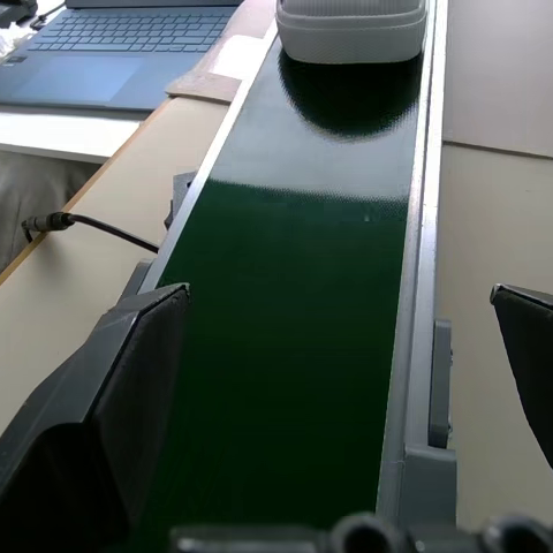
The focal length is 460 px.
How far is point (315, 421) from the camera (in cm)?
12.1
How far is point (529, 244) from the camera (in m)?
0.22
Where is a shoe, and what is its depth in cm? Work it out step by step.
Position in the image: (351, 25)
Edge pixels: (278, 32), (422, 32)
Span in pixels = 422 − 278 = 144 px
Actual span ≈ 6.6 cm
Distance from the camera = focal length × actual span / span in pixels = 460 × 6.6 / 144 = 21.1 cm
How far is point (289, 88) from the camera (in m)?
0.21
